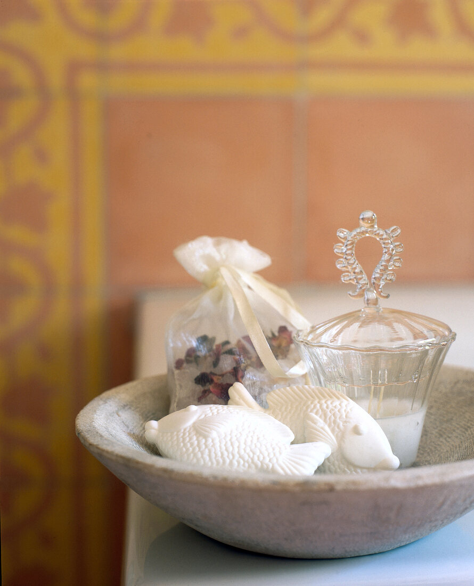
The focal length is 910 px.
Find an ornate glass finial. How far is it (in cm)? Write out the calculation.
Pixel: (382, 265)
Opposite edges: (368, 210), (369, 305)
Apparent span = sqrt((369 - 368)**2 + (305 - 210)**2) = 95 px
Real span ~ 5.0 cm
Distance from the camera = focal length * real span / apparent span = 910 * 5.0 / 95 = 47.9 cm
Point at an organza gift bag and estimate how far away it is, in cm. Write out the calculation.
Pixel: (230, 327)
Opposite edges: (226, 403), (230, 238)
Apparent span = sqrt((230 - 226)**2 + (403 - 238)**2) = 165 px
Real span ~ 9.4 cm
Distance from the camera = focal length * real span / apparent span = 910 * 9.4 / 165 = 51.8 cm
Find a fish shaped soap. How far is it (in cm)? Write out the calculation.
Pixel: (233, 440)
Opposite edges: (145, 426), (326, 456)
Apparent span = sqrt((326 - 145)**2 + (456 - 426)**2) = 183 px
Real span ~ 8.1 cm
Distance from the camera = focal length * real span / apparent span = 910 * 8.1 / 183 = 40.3 cm
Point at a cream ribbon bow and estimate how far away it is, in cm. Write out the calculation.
Pixel: (251, 319)
Opposite edges: (234, 267), (295, 376)
Apparent span = sqrt((295 - 234)**2 + (376 - 267)**2) = 125 px
Real span ~ 7.2 cm
Distance from the camera = focal length * real span / apparent span = 910 * 7.2 / 125 = 52.4 cm
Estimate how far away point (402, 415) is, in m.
0.461
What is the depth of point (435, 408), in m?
0.504
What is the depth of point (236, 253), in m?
0.535
